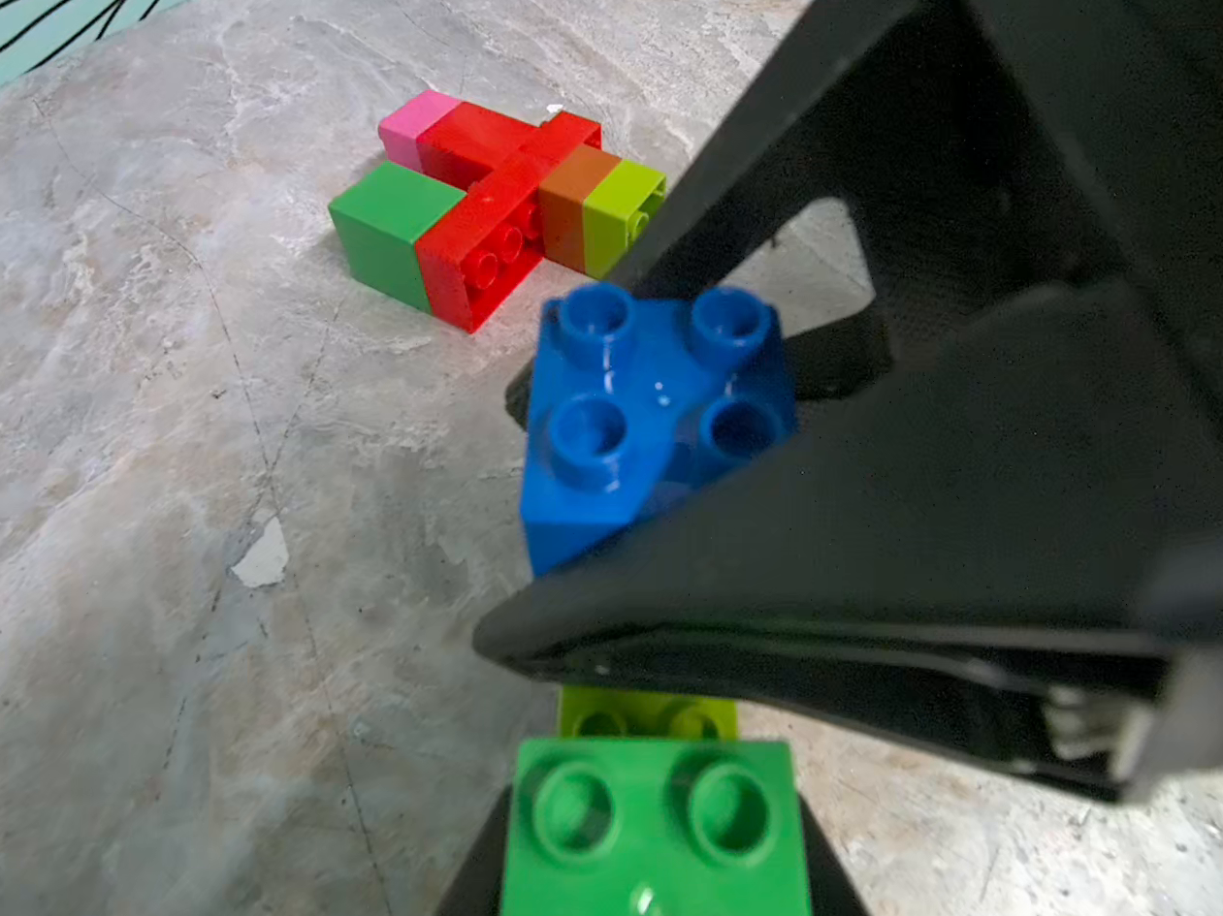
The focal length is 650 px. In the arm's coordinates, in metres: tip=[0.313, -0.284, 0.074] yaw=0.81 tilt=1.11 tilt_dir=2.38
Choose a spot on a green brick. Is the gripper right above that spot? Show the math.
Green brick: pixel (652, 881)
Going straight down, the gripper lands at: (645, 807)
Offset right in the image ~ 0.000 m
Offset up in the image ~ -0.011 m
Image right, in the arm's axes = (cos(yaw), sin(yaw)) = (cos(0.81), sin(0.81)) = (0.689, 0.724)
Image up, in the arm's axes = (-sin(yaw), cos(yaw)) = (-0.724, 0.689)
Move = offset right * image right + offset up * image up = 0.000 * (0.689, 0.724) + (-0.011) * (-0.724, 0.689) = (0.008, -0.008) m
Target = tip + move = (0.313, -0.284) + (0.008, -0.008) = (0.321, -0.292) m
Length of the move = sqrt(0.008**2 + (-0.008)**2) = 0.011 m
Lined up (within 0.02 m)? 0.011 < 0.02, so yes
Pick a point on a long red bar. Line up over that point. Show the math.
Long red bar: pixel (497, 233)
Going straight down, the gripper lands at: (645, 807)
Offset right in the image ~ -0.054 m
Offset up in the image ~ 0.182 m
Image right, in the arm's axes = (cos(yaw), sin(yaw)) = (cos(0.81), sin(0.81)) = (0.689, 0.724)
Image up, in the arm's axes = (-sin(yaw), cos(yaw)) = (-0.724, 0.689)
Move = offset right * image right + offset up * image up = -0.054 * (0.689, 0.724) + 0.182 * (-0.724, 0.689) = (-0.169, 0.086) m
Target = tip + move = (0.313, -0.284) + (-0.169, 0.086) = (0.144, -0.198) m
Length of the move = sqrt((-0.169)**2 + 0.086**2) = 0.190 m
Lined up to begin with (within 0.02 m)? 0.190 >= 0.02, so no
